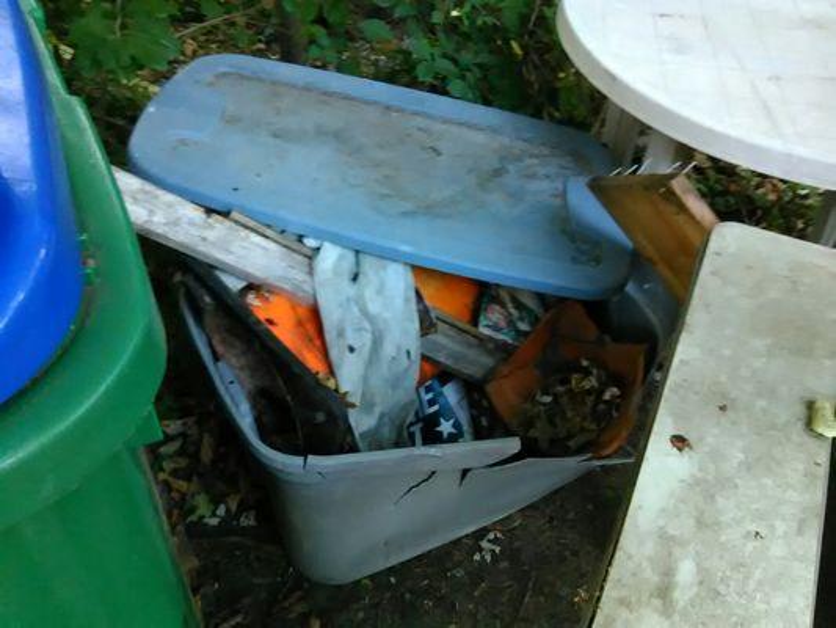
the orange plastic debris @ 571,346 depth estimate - 1.9m
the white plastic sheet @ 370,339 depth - 1.7m
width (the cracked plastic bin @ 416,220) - 0.7m
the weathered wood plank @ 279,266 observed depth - 1.7m
